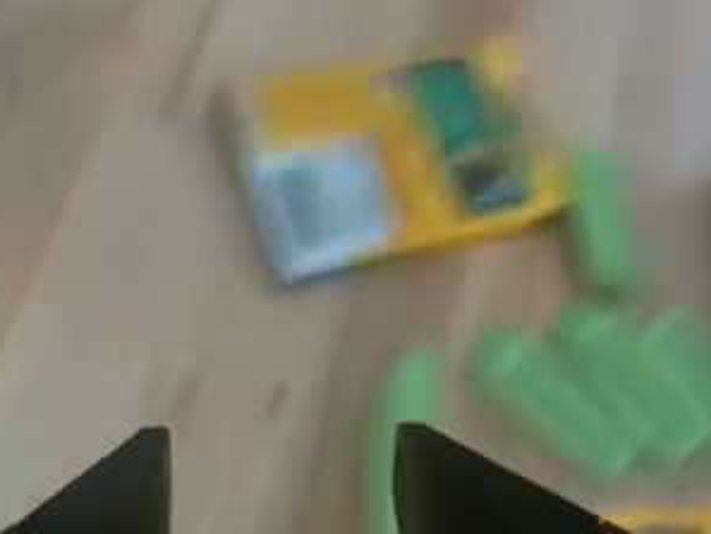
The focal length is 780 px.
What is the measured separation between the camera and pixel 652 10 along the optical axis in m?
0.358

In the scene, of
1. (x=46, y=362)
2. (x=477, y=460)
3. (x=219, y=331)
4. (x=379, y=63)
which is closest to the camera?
(x=477, y=460)

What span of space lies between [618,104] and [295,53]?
0.435 feet

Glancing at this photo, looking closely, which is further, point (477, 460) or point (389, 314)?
point (389, 314)

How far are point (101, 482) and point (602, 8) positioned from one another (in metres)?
0.323

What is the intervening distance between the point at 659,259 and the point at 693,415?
0.060m

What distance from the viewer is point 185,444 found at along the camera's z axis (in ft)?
0.716

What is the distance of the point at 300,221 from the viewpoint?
247mm

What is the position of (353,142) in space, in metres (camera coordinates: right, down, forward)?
(-0.002, -0.041, 0.265)

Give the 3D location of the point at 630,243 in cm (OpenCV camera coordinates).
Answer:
(9.5, -0.8, 29.4)

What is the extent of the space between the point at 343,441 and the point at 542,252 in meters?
0.104

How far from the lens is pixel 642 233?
31.0 centimetres

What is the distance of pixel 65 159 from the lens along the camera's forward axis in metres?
0.236

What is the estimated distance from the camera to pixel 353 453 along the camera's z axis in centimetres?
23.6

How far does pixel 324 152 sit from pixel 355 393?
7.9cm

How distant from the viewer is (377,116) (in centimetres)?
27.3

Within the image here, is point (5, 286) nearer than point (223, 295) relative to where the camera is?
Yes

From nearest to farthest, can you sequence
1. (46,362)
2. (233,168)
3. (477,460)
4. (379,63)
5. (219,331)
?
(477,460) → (46,362) → (219,331) → (233,168) → (379,63)

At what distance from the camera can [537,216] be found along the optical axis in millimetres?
285

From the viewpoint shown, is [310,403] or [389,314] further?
[389,314]

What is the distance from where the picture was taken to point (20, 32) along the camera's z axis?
9.70 inches

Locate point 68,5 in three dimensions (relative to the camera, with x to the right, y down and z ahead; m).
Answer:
(-0.098, -0.089, 0.257)

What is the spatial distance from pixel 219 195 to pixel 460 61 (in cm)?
10.5
